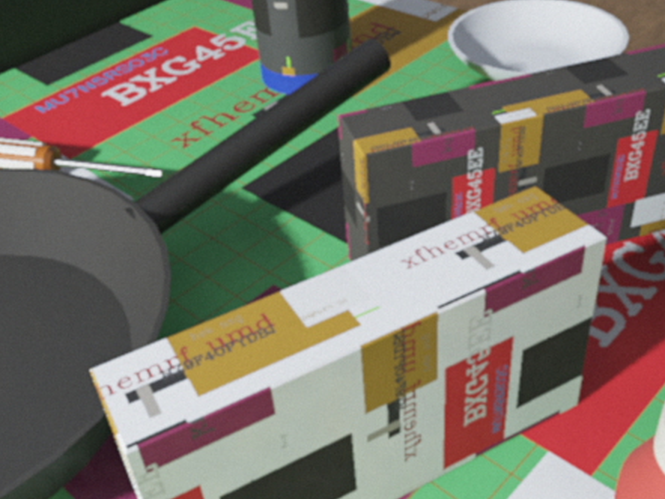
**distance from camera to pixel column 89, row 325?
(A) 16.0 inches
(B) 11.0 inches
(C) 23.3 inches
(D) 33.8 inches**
(A)

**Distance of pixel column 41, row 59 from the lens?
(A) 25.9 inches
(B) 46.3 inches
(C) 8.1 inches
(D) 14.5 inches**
(A)

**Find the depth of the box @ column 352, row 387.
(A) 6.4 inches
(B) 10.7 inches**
(B)

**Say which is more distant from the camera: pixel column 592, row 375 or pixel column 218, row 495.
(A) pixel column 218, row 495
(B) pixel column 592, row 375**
(B)

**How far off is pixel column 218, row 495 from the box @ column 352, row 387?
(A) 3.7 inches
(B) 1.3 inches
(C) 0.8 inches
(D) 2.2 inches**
(D)

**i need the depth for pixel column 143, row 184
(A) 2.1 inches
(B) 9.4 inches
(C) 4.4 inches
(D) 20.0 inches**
(D)

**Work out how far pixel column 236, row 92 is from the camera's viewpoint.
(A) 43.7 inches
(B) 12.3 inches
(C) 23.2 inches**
(C)

